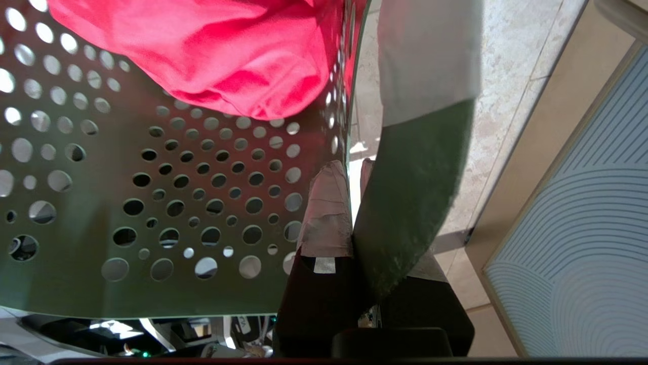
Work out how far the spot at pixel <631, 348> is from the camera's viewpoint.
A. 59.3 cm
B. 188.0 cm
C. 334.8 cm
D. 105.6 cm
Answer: A
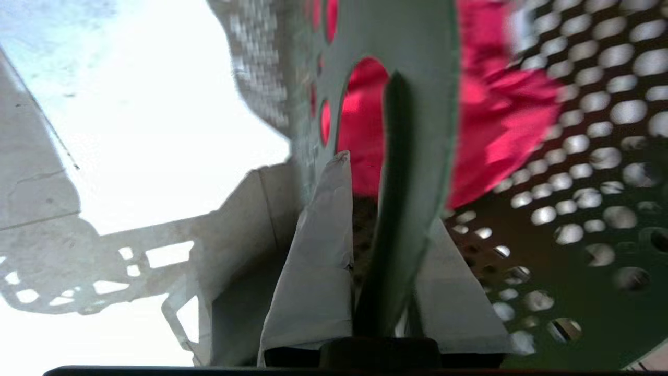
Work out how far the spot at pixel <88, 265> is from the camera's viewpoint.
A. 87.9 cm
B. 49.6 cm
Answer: B
